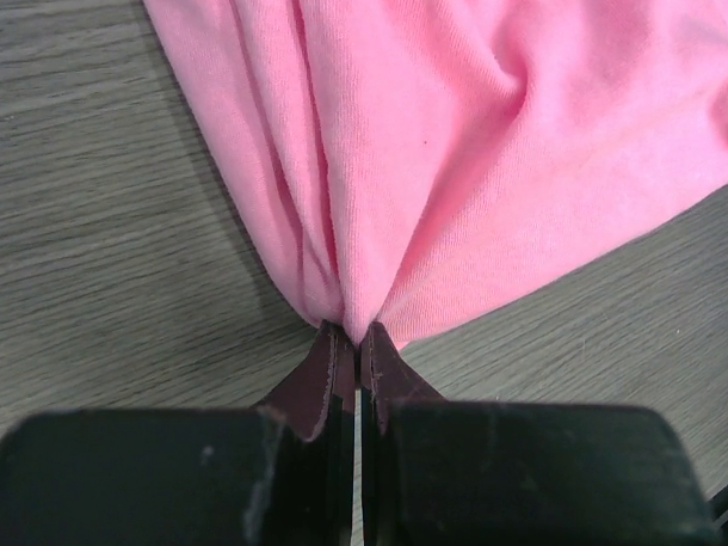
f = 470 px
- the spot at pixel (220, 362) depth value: 14.0cm
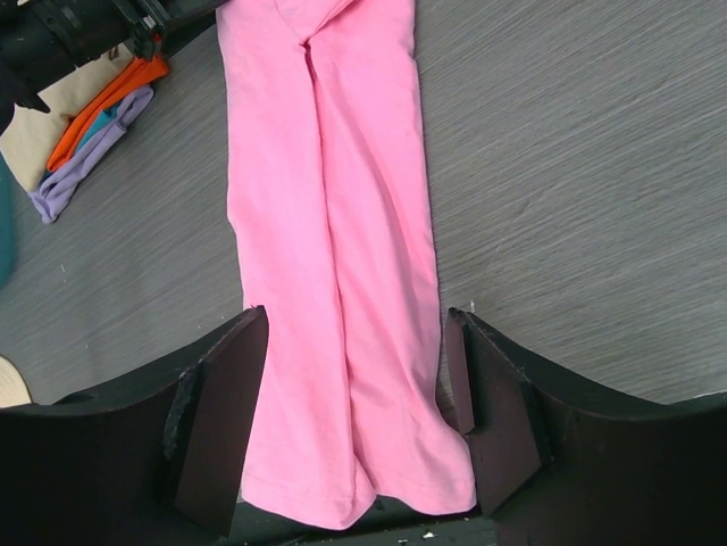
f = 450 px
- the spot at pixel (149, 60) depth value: 43.1cm
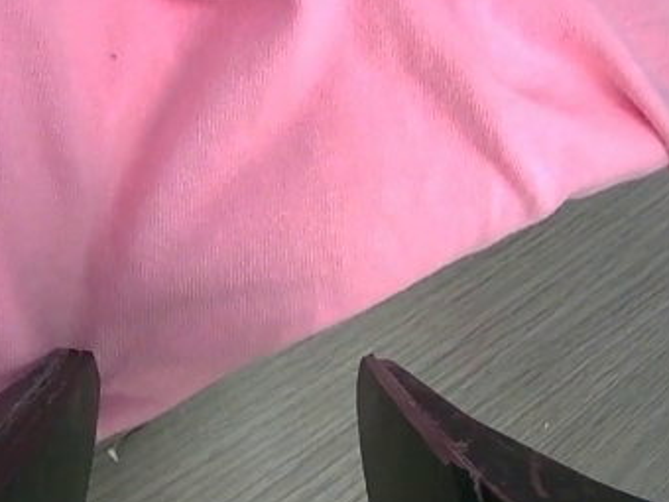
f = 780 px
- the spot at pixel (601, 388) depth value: 26.8cm
